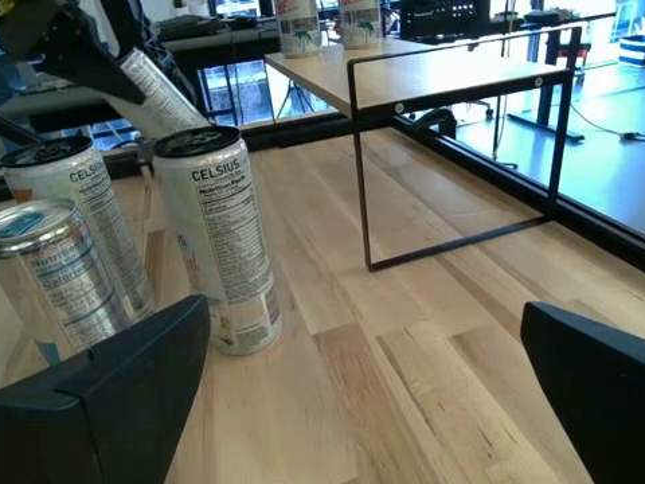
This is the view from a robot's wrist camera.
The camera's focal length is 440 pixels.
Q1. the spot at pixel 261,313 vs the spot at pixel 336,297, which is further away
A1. the spot at pixel 336,297

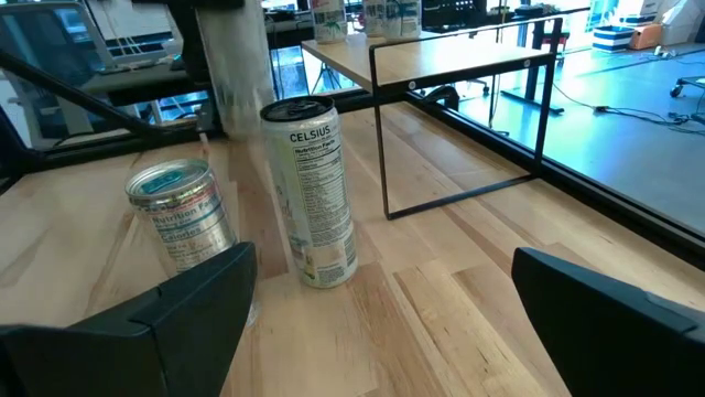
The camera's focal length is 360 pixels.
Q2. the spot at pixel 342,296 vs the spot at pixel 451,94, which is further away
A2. the spot at pixel 451,94

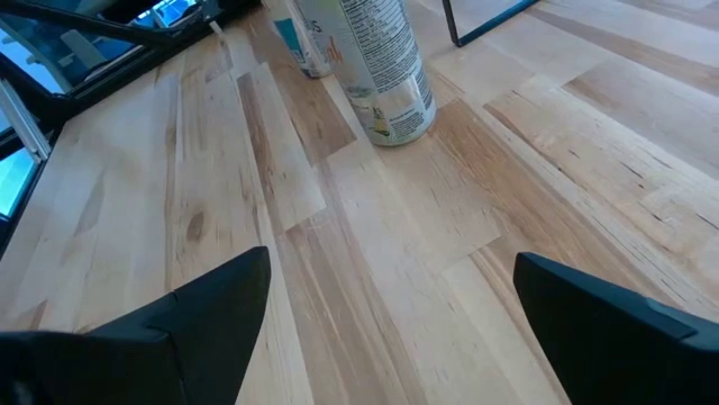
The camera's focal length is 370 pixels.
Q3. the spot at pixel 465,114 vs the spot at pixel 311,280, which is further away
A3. the spot at pixel 465,114

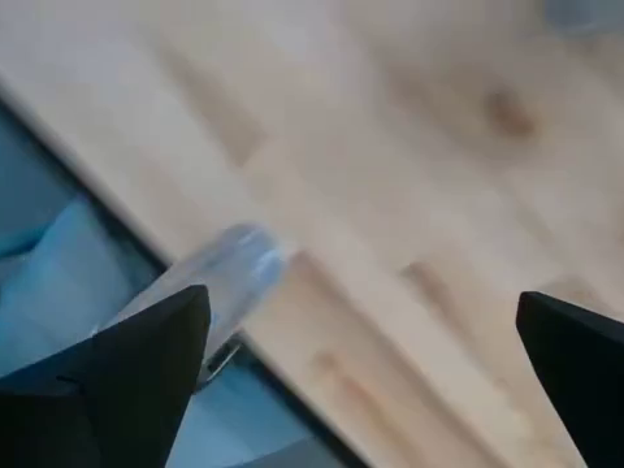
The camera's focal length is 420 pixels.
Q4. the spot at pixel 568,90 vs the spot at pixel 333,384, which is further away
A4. the spot at pixel 333,384

